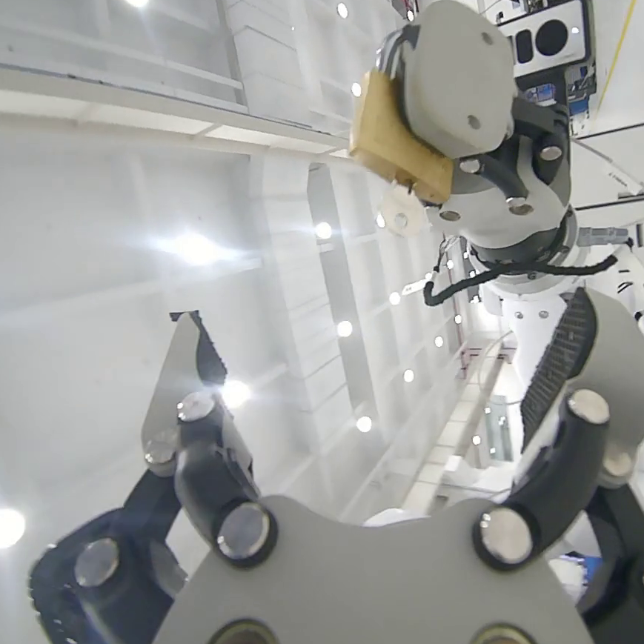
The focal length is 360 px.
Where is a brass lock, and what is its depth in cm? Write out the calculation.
Location: (397, 141)
Opposite edges: (359, 100), (434, 203)
Size in the image = √((434 − 359)² + (203 − 100)²) = 127 px
True size ≈ 5.6 cm
Distance = focal length × true size ÷ size in the image = 360 × 5.6 ÷ 127 = 15.9 cm
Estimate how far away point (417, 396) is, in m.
6.420
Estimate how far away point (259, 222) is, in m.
4.165
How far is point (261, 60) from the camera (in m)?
3.996
